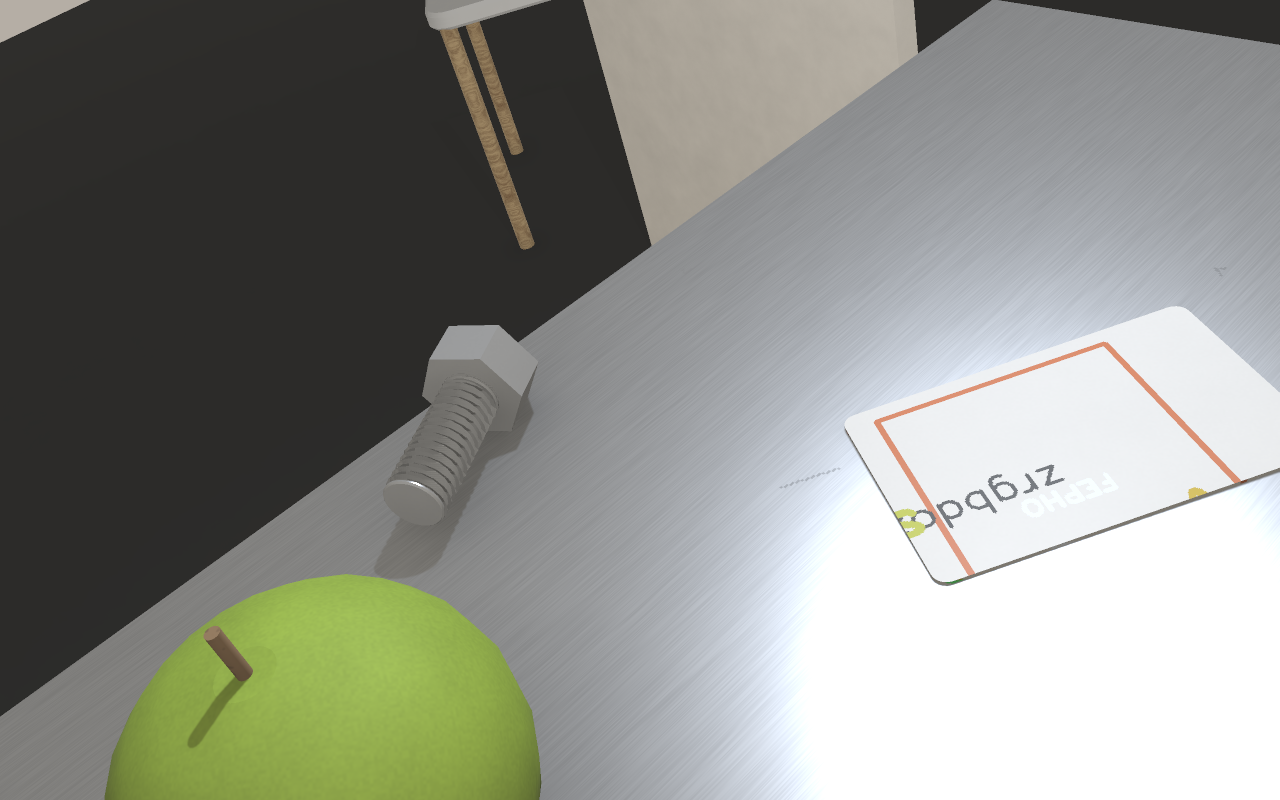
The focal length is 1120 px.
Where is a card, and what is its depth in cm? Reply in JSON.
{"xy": [1069, 442], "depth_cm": 24.3}
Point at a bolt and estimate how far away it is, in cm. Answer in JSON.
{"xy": [459, 416], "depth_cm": 27.1}
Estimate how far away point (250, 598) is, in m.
0.185
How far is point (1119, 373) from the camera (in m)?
0.254
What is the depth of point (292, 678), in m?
0.163
